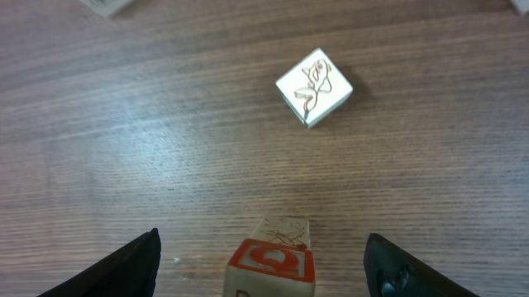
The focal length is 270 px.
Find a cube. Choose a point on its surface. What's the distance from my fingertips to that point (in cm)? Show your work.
Where the fingertips would meet: at (261, 246), depth ≈ 9.5 cm
Cube: at (315, 87), depth ≈ 14.5 cm
Forward = object depth − fingertip depth = 14.5 − 9.5 = 5.0 cm
Right of the fingertips ≈ 2.9 cm
Down from the fingertips ≈ -6.7 cm
Straight-line distance = √(forward² + right² + down²) = √(5.0² + 2.9² + (-6.7)²) = 8.8 cm
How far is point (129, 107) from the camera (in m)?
0.198
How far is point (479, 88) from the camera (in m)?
0.158
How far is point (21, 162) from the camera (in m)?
0.214
